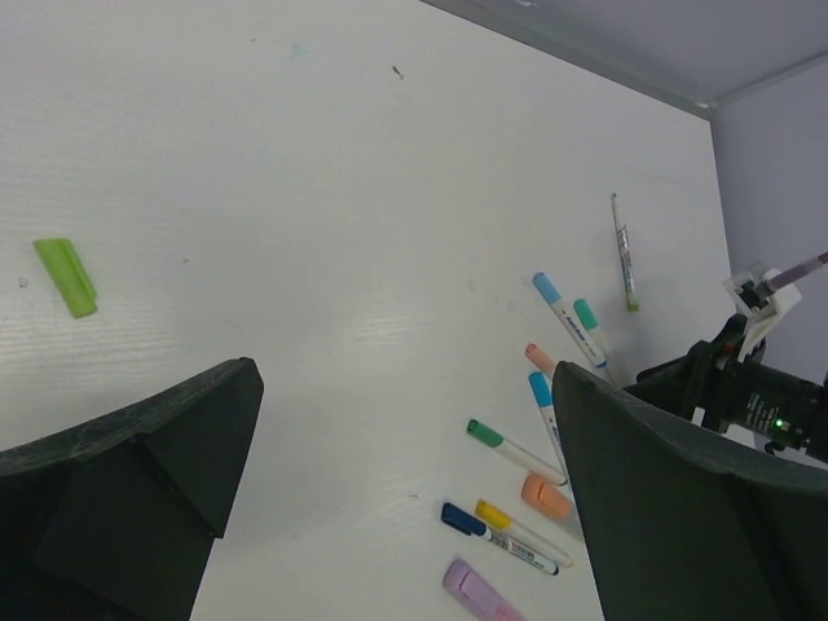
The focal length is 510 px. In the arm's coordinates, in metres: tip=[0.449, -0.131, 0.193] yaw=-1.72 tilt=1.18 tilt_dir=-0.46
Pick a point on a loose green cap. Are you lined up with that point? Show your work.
Loose green cap: pixel (65, 274)
Going straight down, the gripper lands at: (227, 386)
Gap right in the picture ≈ -0.086 m
Gap up in the picture ≈ 0.051 m
Picture right, in the arm's axes = (cos(yaw), sin(yaw)) = (cos(-1.72), sin(-1.72)) = (-0.149, -0.989)
Picture up, in the arm's axes = (-sin(yaw), cos(yaw)) = (0.989, -0.149)
Move = gap right × picture right + gap up × picture up = -0.086 × (-0.149, -0.989) + 0.051 × (0.989, -0.149) = (0.063, 0.077) m
New position = tip + move = (0.449, -0.131) + (0.063, 0.077) = (0.512, -0.054) m
Distance to move = √(0.063² + 0.077²) = 0.099 m
Lined up (within 0.02 m)? 0.099 ≥ 0.02, so no
